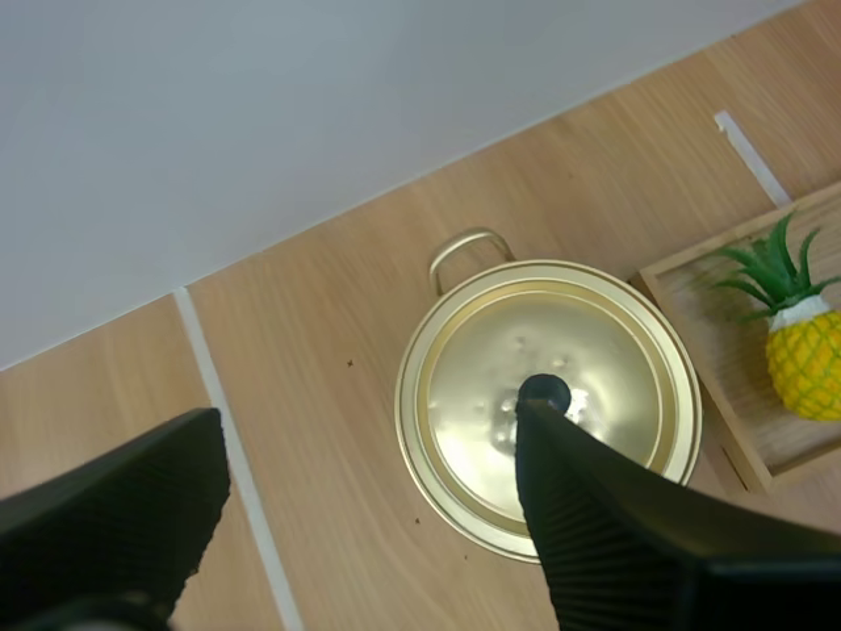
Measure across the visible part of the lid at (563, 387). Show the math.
Real size ≈ 16.9 cm
Endpoints: (409, 470), (674, 329)
Size in the image = √((674 − 409)² + (470 − 329)²) = 300 px
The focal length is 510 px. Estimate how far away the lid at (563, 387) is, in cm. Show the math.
Depth = focal length × real size ÷ size in the image = 510 × 16.9 ÷ 300 = 28.7 cm
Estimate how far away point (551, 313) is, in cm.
30.3
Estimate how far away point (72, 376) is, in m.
0.401
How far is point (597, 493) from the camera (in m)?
0.075
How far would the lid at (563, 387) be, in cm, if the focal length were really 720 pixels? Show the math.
Depth = focal length × real size ÷ size in the image = 720 × 16.9 ÷ 300 = 40.6 cm
